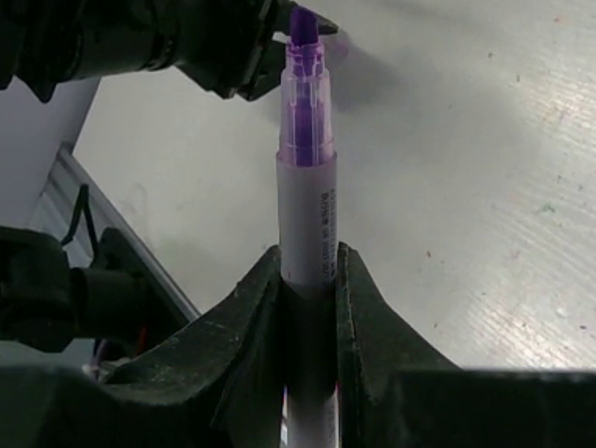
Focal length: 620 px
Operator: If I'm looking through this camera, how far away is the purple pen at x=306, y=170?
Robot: 10.8 cm
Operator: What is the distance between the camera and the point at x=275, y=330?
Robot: 11.3 cm
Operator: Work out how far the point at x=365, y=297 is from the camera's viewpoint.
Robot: 11.0 cm
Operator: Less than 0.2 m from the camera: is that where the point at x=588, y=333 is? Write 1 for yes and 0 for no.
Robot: 0
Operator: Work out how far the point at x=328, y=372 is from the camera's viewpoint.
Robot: 13.2 cm
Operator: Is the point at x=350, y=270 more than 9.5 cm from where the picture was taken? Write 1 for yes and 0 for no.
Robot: 1
